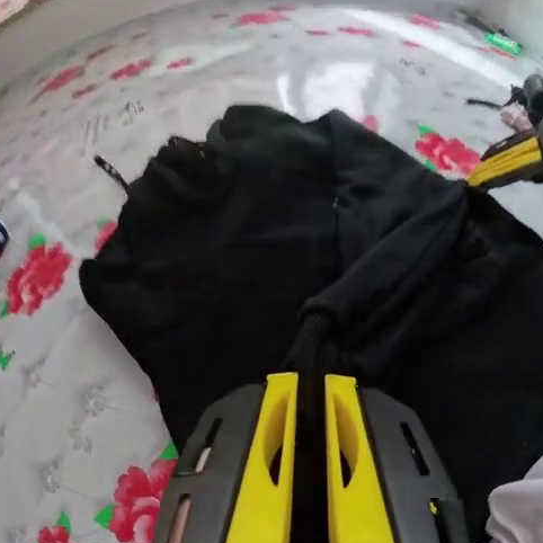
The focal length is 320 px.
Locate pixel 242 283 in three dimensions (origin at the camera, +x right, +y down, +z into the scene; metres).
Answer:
(-0.037, 0.014, 0.411)

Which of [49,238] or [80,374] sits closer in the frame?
[80,374]

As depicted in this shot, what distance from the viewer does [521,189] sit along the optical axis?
569 millimetres

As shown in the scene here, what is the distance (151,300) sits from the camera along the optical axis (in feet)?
1.336

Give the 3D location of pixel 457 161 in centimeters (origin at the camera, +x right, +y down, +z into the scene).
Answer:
(37.7, -26.1, 60.6)

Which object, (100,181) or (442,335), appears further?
(100,181)

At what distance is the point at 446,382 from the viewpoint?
0.327 m

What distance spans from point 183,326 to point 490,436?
40.6 cm

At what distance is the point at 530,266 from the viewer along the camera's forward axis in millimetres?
419

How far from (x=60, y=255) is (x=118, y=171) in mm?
211

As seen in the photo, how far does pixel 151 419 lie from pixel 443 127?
0.839 metres

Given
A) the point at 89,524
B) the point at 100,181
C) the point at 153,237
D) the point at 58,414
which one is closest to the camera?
the point at 89,524

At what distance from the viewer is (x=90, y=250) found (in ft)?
1.715

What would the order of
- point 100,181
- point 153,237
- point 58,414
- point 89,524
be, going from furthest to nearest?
point 100,181, point 153,237, point 58,414, point 89,524

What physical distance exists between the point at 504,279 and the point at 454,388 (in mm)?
198

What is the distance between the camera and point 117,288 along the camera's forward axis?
414 millimetres

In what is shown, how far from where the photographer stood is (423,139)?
64.8cm

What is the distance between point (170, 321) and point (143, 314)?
0.128 ft

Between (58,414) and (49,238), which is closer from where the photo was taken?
(58,414)

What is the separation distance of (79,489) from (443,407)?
483 mm

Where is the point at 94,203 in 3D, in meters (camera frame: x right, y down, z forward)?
(-0.347, -0.153, 0.594)

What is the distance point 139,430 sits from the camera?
346 mm

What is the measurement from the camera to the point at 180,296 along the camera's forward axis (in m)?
0.409
